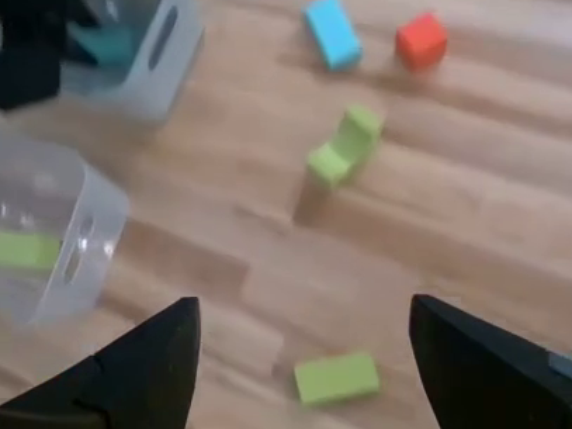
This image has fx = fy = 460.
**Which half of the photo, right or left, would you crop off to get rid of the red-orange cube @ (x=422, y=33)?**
Right

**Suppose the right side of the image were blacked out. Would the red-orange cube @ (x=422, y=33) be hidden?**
Yes

